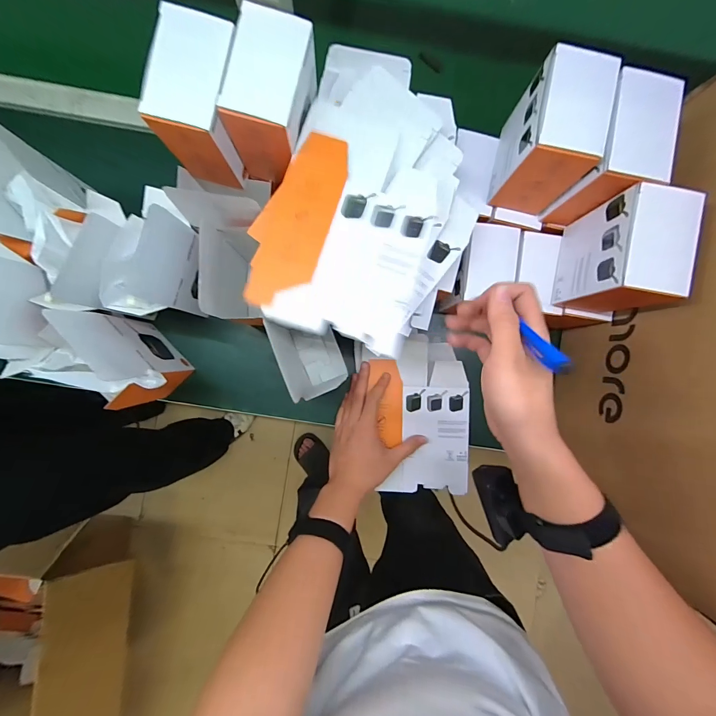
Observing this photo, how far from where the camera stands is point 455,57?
0.540 m

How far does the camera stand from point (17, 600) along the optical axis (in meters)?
1.129

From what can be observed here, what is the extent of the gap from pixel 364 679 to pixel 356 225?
45.5 cm

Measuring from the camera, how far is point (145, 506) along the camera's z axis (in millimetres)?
1237

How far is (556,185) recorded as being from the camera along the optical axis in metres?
0.369

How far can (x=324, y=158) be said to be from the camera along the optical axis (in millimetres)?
344

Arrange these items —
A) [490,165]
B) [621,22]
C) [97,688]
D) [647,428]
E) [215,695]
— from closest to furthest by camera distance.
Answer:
[215,695], [647,428], [490,165], [621,22], [97,688]

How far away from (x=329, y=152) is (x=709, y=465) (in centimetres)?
46.7

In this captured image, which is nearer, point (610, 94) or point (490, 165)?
point (610, 94)

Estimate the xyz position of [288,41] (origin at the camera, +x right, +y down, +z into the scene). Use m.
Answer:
(-0.061, -0.279, 0.303)

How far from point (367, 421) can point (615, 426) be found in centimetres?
30.0

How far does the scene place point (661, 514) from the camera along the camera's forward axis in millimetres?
355

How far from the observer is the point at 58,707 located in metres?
0.896

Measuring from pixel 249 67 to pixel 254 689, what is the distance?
507mm

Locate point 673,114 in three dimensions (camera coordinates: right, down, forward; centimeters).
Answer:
(29.5, -22.7, 32.1)

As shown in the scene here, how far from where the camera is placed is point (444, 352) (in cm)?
50.8

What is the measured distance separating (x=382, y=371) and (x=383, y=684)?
1.115 ft

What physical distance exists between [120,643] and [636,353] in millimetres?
1456

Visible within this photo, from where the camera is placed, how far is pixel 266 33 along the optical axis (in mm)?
300

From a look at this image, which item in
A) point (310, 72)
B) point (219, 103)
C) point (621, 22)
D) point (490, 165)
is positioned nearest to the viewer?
point (219, 103)

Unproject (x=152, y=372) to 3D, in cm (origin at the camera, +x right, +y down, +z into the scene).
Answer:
(-24.2, 1.7, 40.4)

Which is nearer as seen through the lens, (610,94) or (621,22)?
(610,94)

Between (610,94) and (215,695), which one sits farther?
(610,94)
